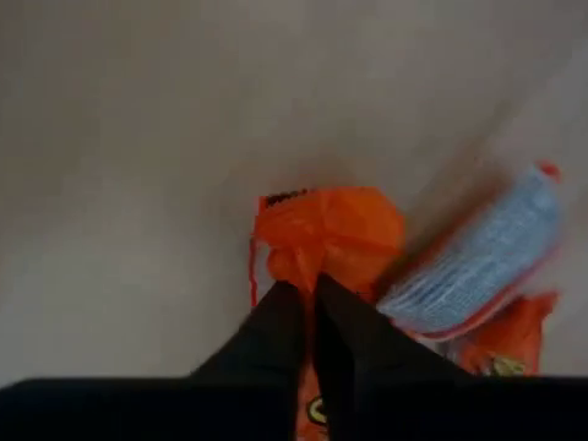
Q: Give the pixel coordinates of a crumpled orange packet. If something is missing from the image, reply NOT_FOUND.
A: 332,230
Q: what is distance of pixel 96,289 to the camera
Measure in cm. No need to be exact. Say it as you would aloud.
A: Twelve centimetres
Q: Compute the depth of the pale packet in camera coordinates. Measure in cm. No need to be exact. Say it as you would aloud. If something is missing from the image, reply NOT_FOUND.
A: Thirteen centimetres
